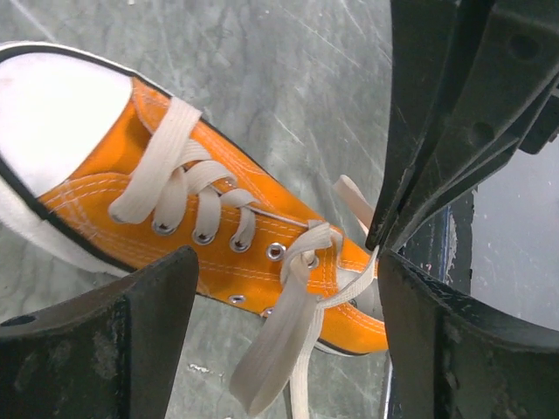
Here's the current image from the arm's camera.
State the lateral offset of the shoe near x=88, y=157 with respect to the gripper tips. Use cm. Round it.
Left: 7 cm.
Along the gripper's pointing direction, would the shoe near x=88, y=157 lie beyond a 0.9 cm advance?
Yes.
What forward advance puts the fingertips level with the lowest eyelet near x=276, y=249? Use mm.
18 mm.
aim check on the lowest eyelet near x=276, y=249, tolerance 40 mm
Yes.
